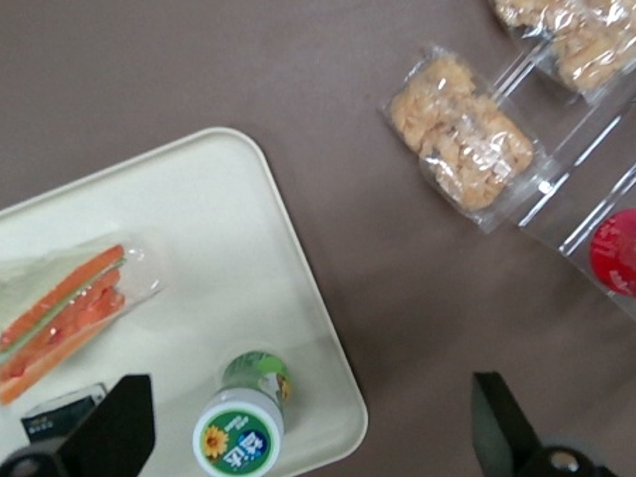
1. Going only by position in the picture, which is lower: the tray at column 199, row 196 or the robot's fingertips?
In the picture, the robot's fingertips appear lower than the tray at column 199, row 196.
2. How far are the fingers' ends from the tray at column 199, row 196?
About 267 mm straight-line.
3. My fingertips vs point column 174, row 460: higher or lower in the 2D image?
In the 2D image, the fingertips appear higher than point column 174, row 460.
